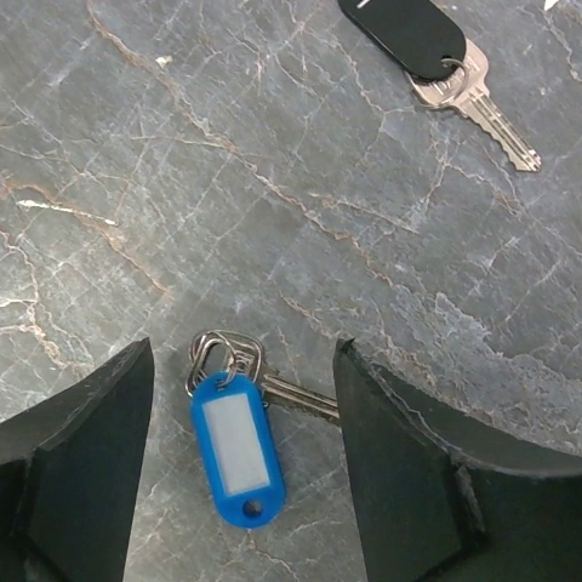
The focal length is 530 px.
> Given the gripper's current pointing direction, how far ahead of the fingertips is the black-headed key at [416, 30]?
The fingertips would come level with the black-headed key at [416, 30] after a forward move of 8.9 centimetres.
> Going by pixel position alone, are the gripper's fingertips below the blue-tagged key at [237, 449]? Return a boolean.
False.
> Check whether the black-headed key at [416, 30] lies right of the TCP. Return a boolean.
true
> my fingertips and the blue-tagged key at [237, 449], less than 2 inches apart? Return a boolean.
true
